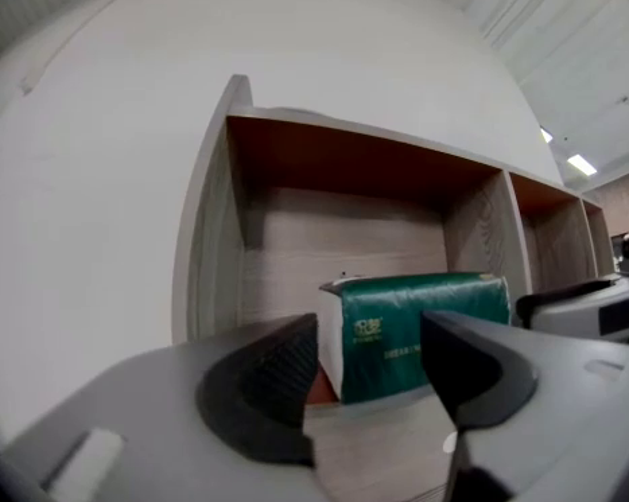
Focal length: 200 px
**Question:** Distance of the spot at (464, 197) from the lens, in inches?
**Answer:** 9.2 in from the camera.

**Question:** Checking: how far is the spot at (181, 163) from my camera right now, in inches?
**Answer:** The spot at (181, 163) sits about 10.2 in away.

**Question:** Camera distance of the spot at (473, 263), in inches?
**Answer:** About 8.8 in.

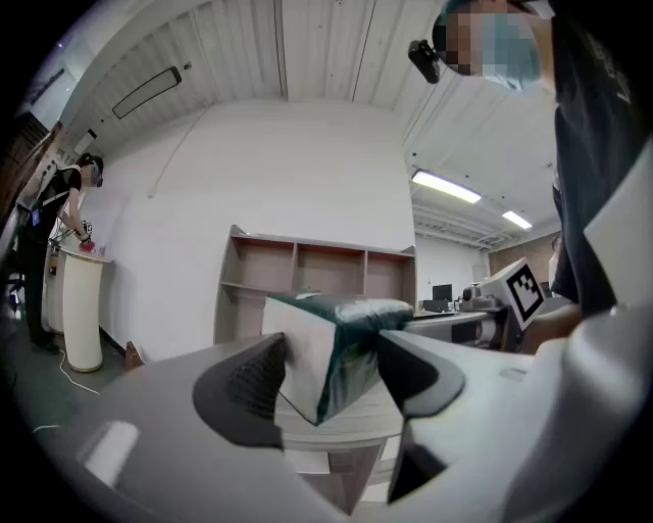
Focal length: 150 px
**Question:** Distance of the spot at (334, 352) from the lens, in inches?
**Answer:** 3.4 in from the camera.

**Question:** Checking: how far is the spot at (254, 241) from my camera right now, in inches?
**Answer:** The spot at (254, 241) sits about 26.4 in away.

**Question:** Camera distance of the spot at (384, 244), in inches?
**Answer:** About 32.1 in.

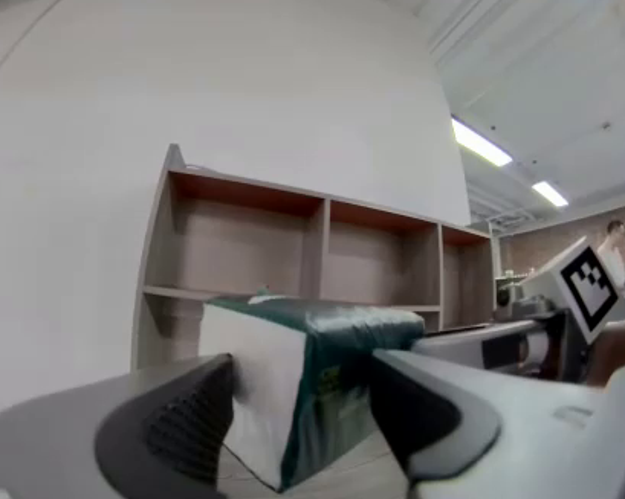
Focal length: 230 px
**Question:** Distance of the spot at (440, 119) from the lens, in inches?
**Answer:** 34.1 in from the camera.

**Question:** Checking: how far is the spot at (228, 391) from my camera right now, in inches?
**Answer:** The spot at (228, 391) sits about 4.0 in away.

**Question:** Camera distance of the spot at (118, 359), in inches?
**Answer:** About 14.2 in.

